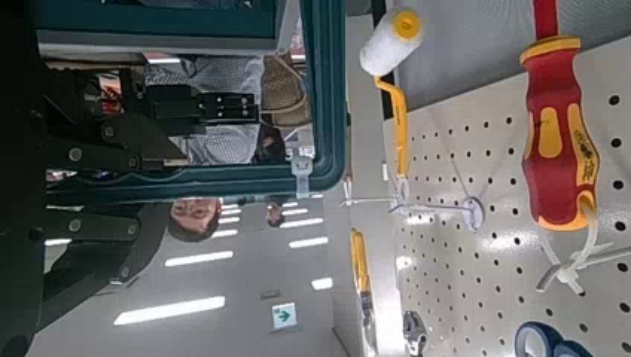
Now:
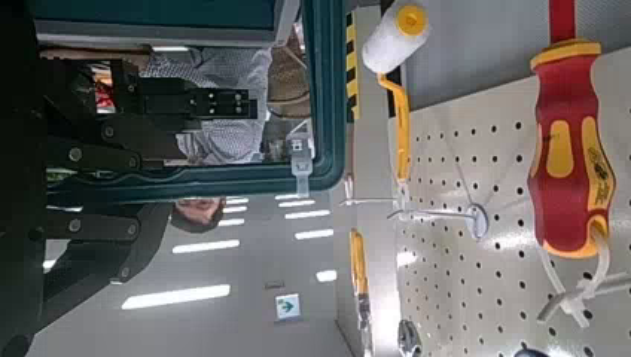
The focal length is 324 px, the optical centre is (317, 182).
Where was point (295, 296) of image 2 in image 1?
[291, 305]
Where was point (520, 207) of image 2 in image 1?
[513, 197]
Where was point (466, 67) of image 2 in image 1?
[457, 69]
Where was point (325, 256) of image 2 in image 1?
[319, 264]
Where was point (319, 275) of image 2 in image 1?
[314, 284]
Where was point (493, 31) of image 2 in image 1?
[481, 35]
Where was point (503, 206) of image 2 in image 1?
[498, 196]
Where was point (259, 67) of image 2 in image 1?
[252, 76]
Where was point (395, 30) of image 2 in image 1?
[391, 34]
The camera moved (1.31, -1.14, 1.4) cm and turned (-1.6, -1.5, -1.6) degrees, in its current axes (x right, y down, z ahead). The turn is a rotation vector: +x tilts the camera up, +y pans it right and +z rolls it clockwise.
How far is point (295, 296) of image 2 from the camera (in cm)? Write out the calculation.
Same point in image 1: (291, 305)
Lens distortion: small
With the camera's turn undone = (291, 305) rotated by (1.6, 1.5, 1.6) degrees = (296, 294)
Parallax in y = 294 - 296 = -2 px, too small to triangulate
Depth by eye ≈ 307.1 cm
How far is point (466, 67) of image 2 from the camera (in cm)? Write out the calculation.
Same point in image 1: (457, 69)
Lens distortion: small
With the camera's turn undone = (457, 69) rotated by (1.6, 1.5, 1.6) degrees = (472, 62)
Parallax in x = 472 - 466 = 6 px, too small to triangulate
Depth by eye ≈ 38.4 cm
